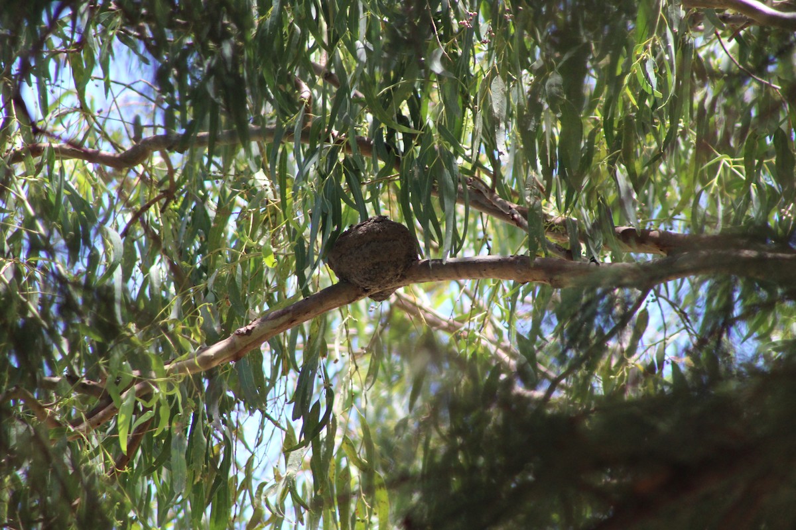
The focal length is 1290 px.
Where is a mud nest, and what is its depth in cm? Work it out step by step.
Position in the image: (373, 255)
Edges: (333, 270), (414, 239)
Size in pixels = sqrt((414 - 333)^2 + (270 - 239)^2) = 87 px
Actual size: about 14.5 cm
Distance from the camera = focal length * actual size / size in pixels = 1290 * 14.5 / 87 = 215.0 cm
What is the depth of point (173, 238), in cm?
274.9
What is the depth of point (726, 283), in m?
1.594
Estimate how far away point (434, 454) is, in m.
1.545
